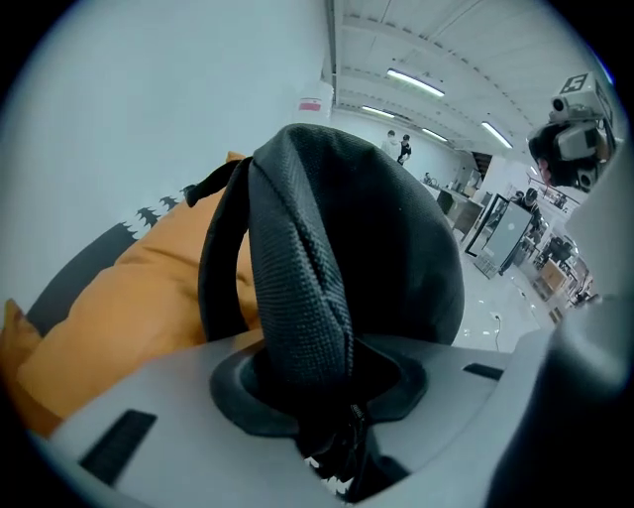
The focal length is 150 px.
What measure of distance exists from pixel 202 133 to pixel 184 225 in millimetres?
391

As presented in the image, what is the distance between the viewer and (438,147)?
183.46 inches

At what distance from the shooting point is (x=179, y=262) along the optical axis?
16.4 centimetres

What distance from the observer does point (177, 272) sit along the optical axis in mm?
156

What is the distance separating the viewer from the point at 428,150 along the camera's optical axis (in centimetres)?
479.1

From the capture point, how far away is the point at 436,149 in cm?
470.6

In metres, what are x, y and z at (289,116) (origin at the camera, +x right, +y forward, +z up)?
(-0.232, 0.989, 1.126)

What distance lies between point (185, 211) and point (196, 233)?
5.9cm

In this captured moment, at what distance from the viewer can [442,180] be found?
16.656 feet

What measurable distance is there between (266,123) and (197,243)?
913 mm

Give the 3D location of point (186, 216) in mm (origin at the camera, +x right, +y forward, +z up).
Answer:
(-229, 210, 61)

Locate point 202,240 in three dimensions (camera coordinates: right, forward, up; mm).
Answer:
(-185, 207, 18)

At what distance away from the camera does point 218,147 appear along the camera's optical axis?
430 mm

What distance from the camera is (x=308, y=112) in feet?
3.24

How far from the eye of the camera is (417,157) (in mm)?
5016
